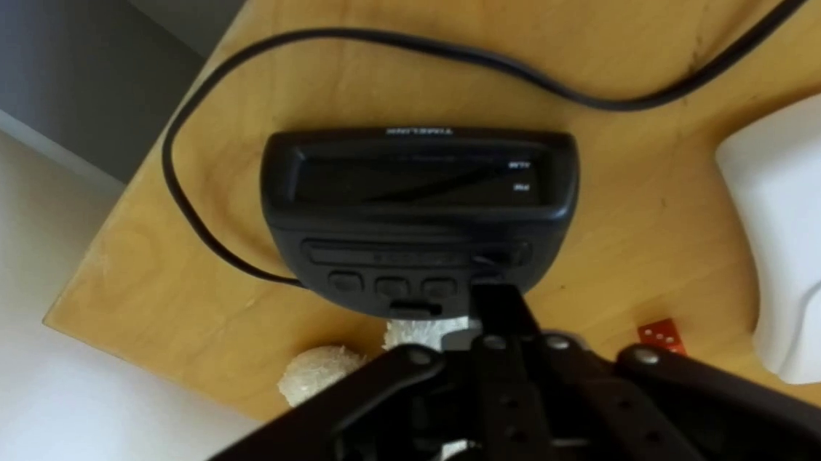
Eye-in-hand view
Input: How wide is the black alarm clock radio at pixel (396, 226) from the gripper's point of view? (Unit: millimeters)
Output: 65 mm.
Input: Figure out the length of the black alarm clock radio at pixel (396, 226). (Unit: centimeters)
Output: 9 cm.
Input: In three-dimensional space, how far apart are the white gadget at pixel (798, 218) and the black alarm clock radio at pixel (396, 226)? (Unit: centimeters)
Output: 12 cm.
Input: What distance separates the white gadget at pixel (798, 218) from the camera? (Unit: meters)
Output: 0.16 m.
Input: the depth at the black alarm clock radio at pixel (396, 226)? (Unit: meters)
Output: 0.16 m.
